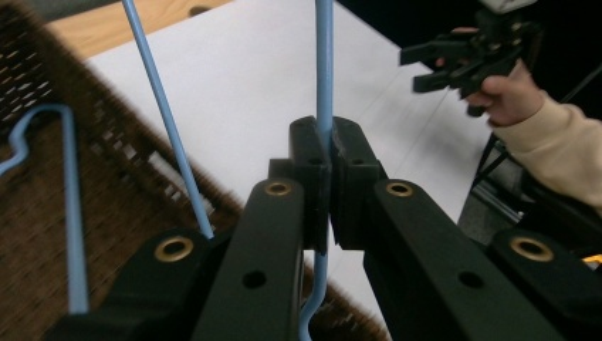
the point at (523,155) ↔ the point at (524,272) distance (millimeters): 486
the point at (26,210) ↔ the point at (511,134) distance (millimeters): 575
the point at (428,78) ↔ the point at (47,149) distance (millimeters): 421
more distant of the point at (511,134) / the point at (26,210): point at (511,134)
